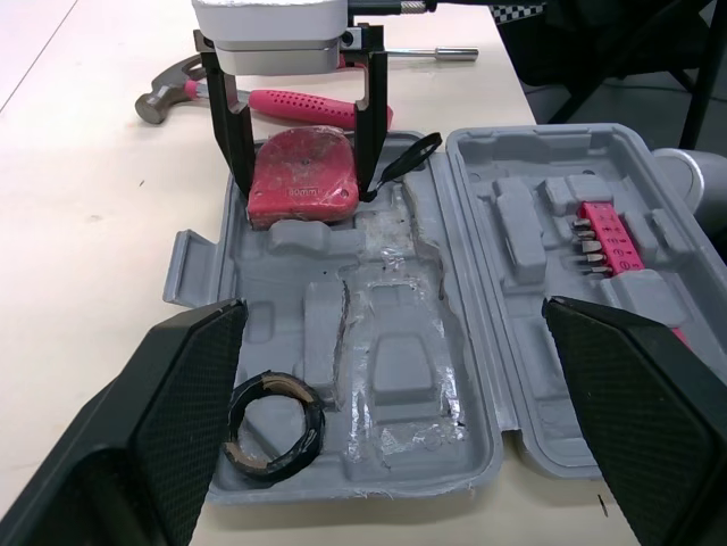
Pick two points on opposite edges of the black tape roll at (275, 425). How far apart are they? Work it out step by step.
True span ≈ 4.3 cm
Opposite edges: (266, 481), (285, 373)
Apparent span = √((285 - 266)² + (481 - 373)²) = 110 px
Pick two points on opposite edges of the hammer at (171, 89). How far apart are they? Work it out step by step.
True span ≈ 2.6 cm
Opposite edges: (160, 74), (181, 102)
Apparent span = √((181 - 160)² + (102 - 74)²) = 35 px
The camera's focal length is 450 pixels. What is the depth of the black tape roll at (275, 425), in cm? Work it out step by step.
Distance from the camera = focal length × true span / apparent span = 450 × 4.3 / 110 = 17.6 cm
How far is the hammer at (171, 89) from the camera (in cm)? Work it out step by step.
Distance from the camera = focal length × true span / apparent span = 450 × 2.6 / 35 = 33.4 cm
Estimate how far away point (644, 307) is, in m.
0.20
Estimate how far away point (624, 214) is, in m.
0.24
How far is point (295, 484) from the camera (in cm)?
17.2
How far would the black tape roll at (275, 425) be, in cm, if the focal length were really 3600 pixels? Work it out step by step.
Distance from the camera = focal length × true span / apparent span = 3600 × 4.3 / 110 = 140.7 cm
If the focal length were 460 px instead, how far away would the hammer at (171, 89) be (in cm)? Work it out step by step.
Distance from the camera = focal length × true span / apparent span = 460 × 2.6 / 35 = 34.2 cm
